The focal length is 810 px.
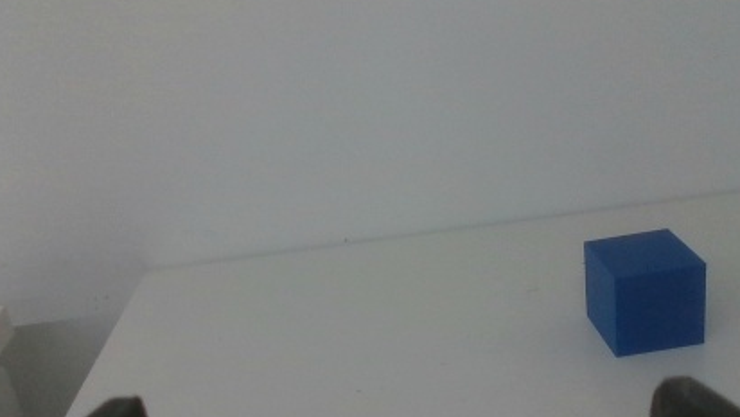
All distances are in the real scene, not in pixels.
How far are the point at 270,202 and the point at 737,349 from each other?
0.34m

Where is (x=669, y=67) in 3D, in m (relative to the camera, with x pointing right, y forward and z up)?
(0.215, 0.589, 0.101)

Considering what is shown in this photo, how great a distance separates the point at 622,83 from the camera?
592mm

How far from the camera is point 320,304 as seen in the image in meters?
0.54

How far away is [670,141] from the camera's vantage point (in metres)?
0.61

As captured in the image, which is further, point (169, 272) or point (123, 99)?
point (169, 272)

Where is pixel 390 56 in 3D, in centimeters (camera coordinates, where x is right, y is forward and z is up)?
(1.5, 58.0, 10.7)

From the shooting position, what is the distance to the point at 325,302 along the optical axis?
0.55m

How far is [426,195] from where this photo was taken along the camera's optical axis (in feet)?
2.02

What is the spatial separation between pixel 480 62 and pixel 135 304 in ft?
0.99

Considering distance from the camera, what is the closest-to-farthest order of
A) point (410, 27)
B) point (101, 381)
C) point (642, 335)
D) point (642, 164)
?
point (642, 335)
point (101, 381)
point (410, 27)
point (642, 164)

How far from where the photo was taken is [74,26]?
56.7cm

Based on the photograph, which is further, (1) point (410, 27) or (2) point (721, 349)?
(1) point (410, 27)

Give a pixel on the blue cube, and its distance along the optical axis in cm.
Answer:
[647, 292], 42.1 cm

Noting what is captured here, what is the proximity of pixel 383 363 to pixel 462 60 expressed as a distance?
23.5 centimetres

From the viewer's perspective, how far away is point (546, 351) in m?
0.46

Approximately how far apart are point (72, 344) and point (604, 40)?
0.47 m

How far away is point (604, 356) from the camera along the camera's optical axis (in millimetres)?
441
